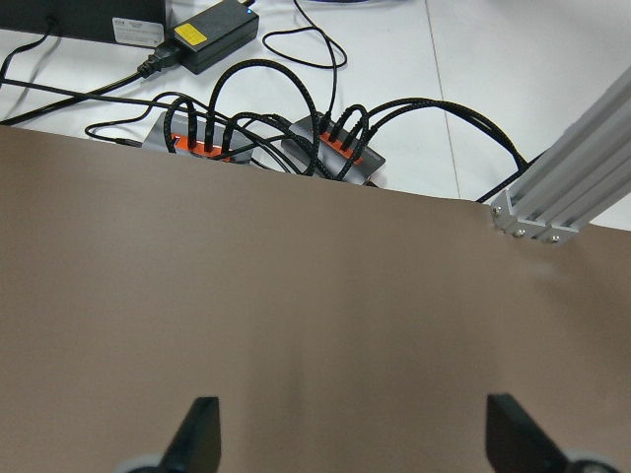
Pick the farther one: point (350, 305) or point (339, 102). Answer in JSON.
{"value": "point (339, 102)"}
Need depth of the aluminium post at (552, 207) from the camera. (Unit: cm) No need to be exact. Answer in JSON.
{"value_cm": 36}
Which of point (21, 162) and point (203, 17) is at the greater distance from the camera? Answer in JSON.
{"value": "point (203, 17)"}
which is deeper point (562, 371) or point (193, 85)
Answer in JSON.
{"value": "point (193, 85)"}
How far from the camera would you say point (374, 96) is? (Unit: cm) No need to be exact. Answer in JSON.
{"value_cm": 54}
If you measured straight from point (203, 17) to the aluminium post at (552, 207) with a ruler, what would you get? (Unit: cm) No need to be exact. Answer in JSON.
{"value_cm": 41}
